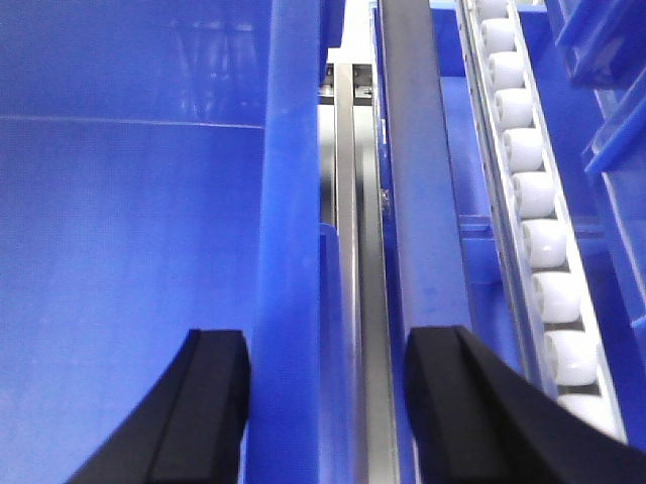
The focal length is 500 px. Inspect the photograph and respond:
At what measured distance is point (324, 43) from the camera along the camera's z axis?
260 mm

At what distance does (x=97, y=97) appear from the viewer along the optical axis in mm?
302

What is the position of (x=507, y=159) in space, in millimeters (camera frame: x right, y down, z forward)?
(126, -47, 342)

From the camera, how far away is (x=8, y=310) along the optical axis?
27.6cm

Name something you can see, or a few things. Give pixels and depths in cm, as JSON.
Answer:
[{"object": "roller track", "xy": [526, 192], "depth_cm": 32.5}]

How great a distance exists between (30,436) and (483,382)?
251 mm

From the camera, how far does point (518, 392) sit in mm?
84

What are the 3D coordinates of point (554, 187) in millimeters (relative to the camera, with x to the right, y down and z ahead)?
(151, -26, 326)

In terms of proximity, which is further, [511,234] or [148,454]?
[511,234]

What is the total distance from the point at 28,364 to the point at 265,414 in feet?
0.678

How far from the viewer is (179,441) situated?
0.251 feet

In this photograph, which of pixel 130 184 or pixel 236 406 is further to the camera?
pixel 130 184

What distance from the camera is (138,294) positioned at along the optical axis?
27.9 centimetres

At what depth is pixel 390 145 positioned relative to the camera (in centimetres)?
30.6

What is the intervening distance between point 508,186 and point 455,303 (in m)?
0.114

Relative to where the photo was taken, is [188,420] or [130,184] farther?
[130,184]

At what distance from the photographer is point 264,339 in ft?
0.429

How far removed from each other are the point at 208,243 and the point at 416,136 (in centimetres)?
14.1
